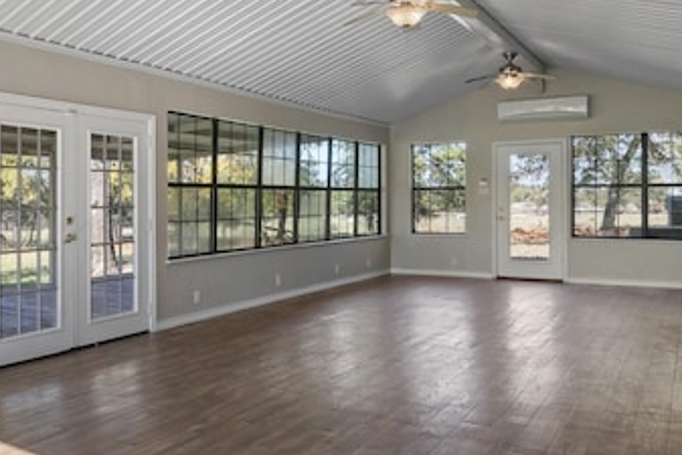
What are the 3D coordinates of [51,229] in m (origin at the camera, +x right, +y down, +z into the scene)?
(-2.36, 0.02, 5.49)

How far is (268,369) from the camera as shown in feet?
17.7

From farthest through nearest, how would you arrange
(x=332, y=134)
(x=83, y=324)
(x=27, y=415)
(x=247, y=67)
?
(x=332, y=134)
(x=247, y=67)
(x=83, y=324)
(x=27, y=415)

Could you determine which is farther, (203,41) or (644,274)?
(644,274)

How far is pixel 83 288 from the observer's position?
5.82 meters

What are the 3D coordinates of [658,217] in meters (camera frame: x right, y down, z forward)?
(4.37, -0.17, 10.71)

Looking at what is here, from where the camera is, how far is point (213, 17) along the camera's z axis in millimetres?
5879

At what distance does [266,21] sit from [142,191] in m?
1.96

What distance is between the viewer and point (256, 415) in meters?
4.27

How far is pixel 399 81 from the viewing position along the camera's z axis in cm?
976

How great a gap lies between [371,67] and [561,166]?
3912 millimetres

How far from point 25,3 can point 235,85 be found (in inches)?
124

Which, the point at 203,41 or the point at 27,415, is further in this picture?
the point at 203,41

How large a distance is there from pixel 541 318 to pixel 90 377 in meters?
4.90

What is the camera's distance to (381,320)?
760cm

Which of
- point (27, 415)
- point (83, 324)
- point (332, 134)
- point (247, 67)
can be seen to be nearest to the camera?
point (27, 415)

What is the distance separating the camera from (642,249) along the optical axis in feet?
35.4

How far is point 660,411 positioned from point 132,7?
453 cm

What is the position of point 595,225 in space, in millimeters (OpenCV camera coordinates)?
(3657, -53, 11060)

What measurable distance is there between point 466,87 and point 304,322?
5.52 metres

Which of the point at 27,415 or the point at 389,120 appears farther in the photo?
the point at 389,120

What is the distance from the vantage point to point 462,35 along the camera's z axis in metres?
8.55

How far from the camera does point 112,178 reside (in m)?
6.13
